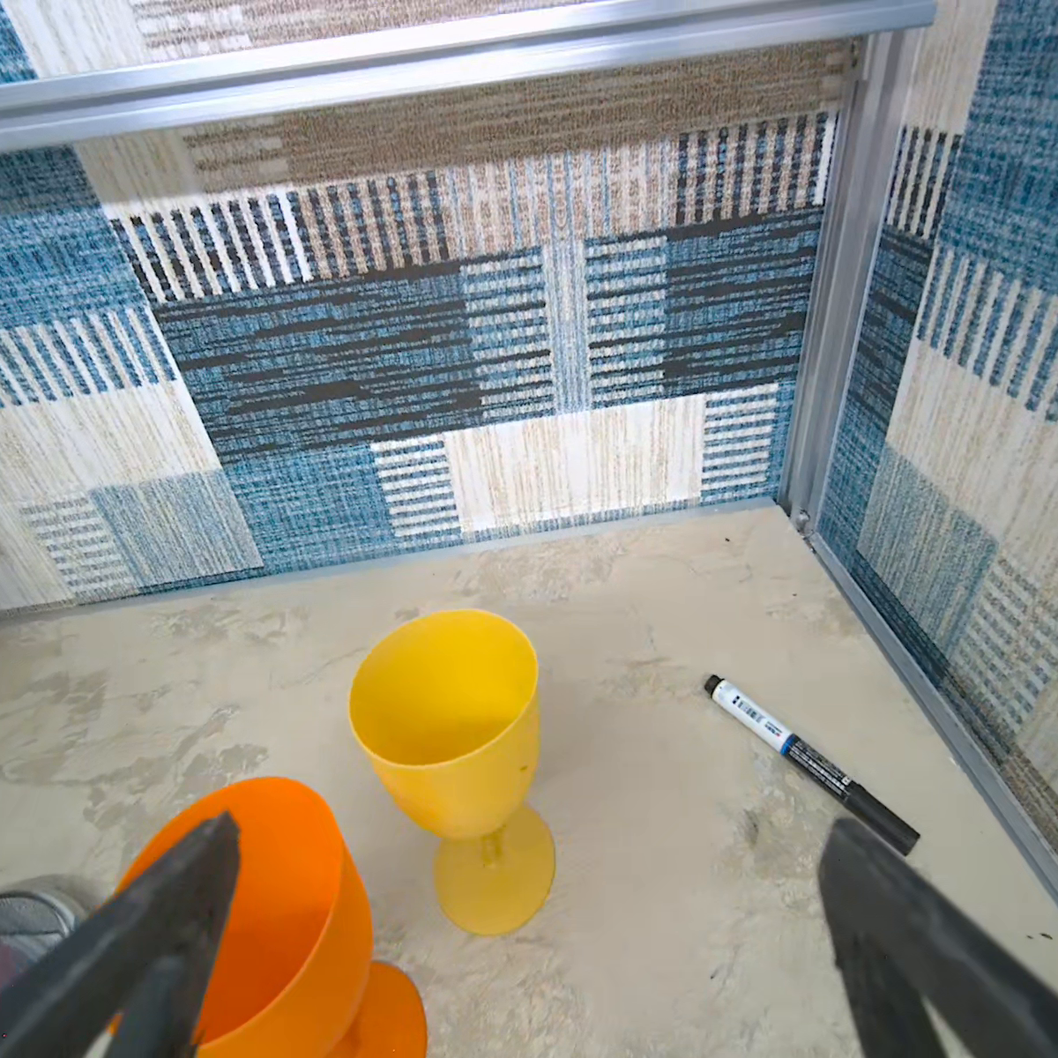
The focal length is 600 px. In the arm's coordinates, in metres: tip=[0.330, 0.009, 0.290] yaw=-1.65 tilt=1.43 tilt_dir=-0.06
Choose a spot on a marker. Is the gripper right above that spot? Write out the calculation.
Marker: pixel (723, 692)
Where the gripper would land: below the picture
Error right in the picture ≈ 0.114 m
Error up in the picture ≈ 0.230 m
Picture right, in the arm's axes = (cos(yaw), sin(yaw)) = (cos(-1.65), sin(-1.65)) = (-0.079, -0.997)
Picture up, in the arm's axes = (-sin(yaw), cos(yaw)) = (0.997, -0.079)
Move = error right × picture right + error up × picture up = 0.114 × (-0.079, -0.997) + 0.230 × (0.997, -0.079) = (0.220, -0.132) m
Goal = tip + move = (0.330, 0.009) + (0.220, -0.132) = (0.550, -0.123) m
Distance to move = √(0.220² + (-0.132)²) = 0.257 m
Lined up (within 0.02 m)? 0.257 ≥ 0.02, so no
